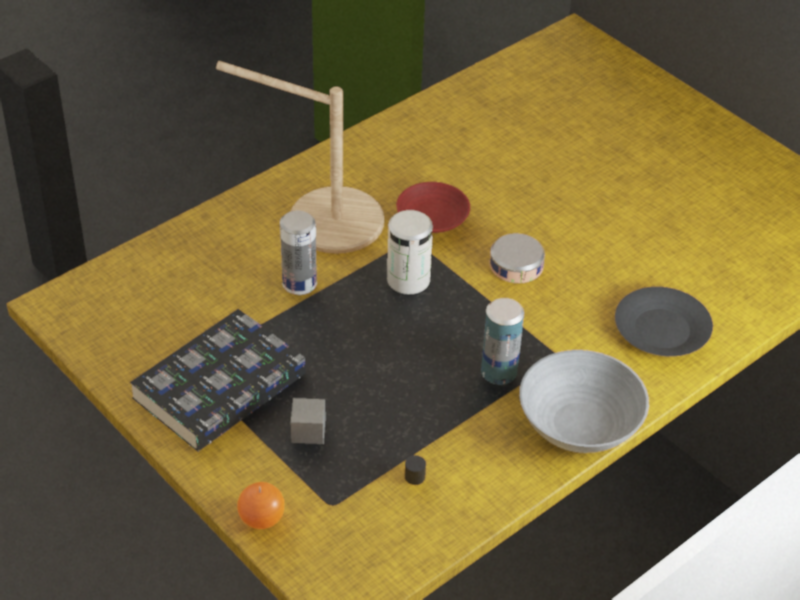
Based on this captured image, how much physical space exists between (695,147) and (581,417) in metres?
0.671

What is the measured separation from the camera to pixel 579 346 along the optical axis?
235.4cm

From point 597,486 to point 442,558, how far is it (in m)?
1.259

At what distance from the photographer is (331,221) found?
8.263ft

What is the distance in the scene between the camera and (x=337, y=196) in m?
2.486

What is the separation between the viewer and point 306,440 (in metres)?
2.201

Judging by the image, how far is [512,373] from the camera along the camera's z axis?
228.1cm

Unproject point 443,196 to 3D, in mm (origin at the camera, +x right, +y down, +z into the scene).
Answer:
(72, -170, 2574)

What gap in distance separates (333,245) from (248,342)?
26.4cm

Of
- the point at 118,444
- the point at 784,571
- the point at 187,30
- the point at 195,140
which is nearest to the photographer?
the point at 784,571

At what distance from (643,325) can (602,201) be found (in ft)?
0.958

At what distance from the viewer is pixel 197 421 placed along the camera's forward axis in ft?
7.168

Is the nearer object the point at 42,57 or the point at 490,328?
the point at 490,328

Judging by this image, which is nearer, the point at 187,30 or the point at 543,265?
the point at 543,265

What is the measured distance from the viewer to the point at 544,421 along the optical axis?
223.6 cm

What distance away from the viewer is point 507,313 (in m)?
2.210

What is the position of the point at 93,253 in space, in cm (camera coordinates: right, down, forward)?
(-73.4, -11.1, 374.4)

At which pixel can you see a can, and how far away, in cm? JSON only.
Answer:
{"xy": [409, 252], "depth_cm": 235.5}
